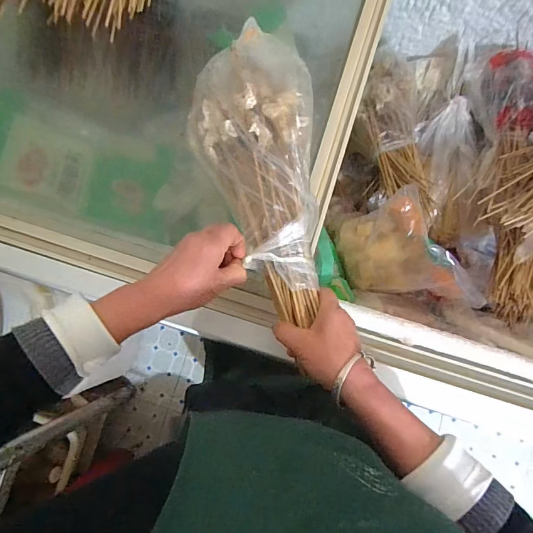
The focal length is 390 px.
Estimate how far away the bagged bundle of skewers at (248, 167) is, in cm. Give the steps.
Edges: (269, 32), (279, 316)
Real size ~ 33.1 cm
Size in the image = sqrt((279 - 269)**2 + (316 - 32)**2) = 284 px
Depth = focal length * real size / size in the image = 390 * 33.1 / 284 = 45.5 cm
